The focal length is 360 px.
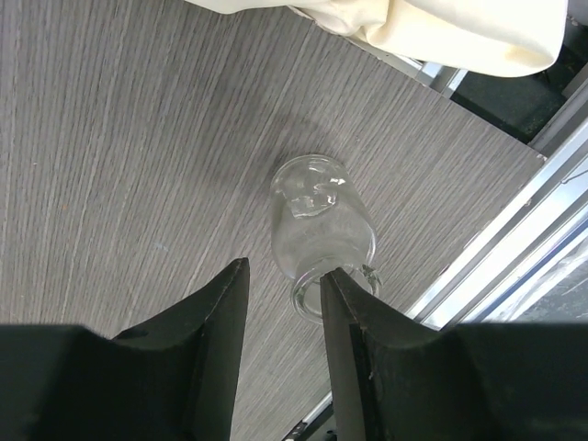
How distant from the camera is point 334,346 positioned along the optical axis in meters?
0.106

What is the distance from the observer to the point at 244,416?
1.091 feet

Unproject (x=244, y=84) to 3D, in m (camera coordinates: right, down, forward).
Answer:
(-0.020, -0.064, 0.164)

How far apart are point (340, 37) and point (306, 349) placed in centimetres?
22.0

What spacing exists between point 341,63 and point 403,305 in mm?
177

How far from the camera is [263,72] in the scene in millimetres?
161

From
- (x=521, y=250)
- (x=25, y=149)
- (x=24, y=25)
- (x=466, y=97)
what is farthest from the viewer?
(x=521, y=250)

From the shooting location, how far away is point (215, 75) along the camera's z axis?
0.526 ft

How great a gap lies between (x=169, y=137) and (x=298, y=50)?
73mm

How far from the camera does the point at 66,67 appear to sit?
0.498 feet

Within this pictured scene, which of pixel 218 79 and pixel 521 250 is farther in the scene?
pixel 521 250

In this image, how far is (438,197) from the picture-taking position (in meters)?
0.212

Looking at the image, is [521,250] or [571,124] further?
[521,250]

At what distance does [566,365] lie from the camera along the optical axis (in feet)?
0.107

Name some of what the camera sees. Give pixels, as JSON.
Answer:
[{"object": "glass jar", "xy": [322, 225]}]

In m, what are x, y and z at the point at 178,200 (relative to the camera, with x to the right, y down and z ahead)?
(-0.059, -0.013, 0.194)

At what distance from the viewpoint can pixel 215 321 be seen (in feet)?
0.278

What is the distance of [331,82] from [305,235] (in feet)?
0.238
